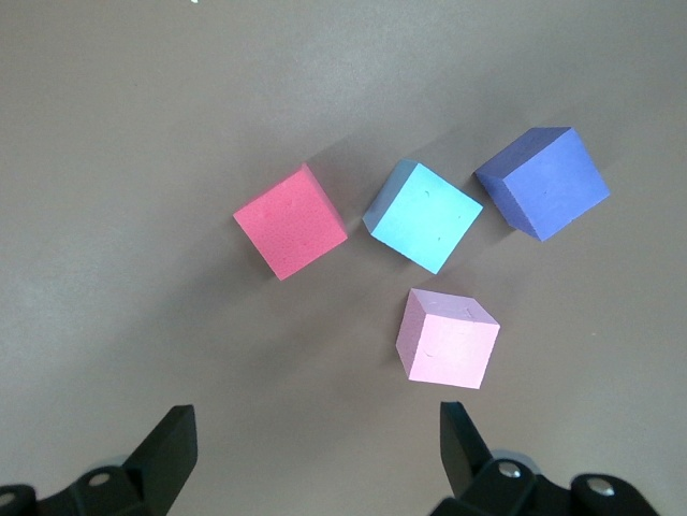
Numbering the items starting from the image's right edge, which gets number 1, the pink block @ [292, 223] or the light blue block @ [421, 215]? the light blue block
Would you agree or disagree that, from the camera's view, the light blue block @ [421, 215] is not on the gripper's right? disagree
